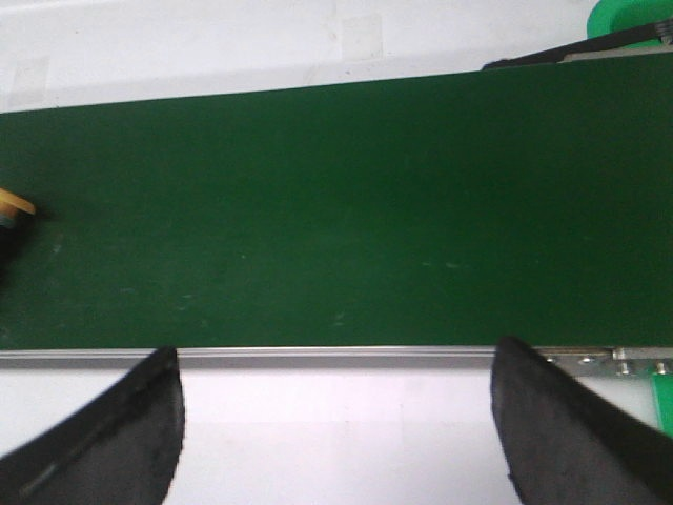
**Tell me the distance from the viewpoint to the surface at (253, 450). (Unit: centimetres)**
Roughly 30 centimetres from the viewpoint.

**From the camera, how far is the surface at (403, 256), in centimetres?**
Depth: 26 centimetres.

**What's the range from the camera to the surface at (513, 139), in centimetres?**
Around 27 centimetres.

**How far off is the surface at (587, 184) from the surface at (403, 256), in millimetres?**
Straight line: 95 millimetres.

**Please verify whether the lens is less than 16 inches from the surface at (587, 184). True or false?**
True.

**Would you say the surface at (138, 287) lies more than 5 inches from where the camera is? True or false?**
True.

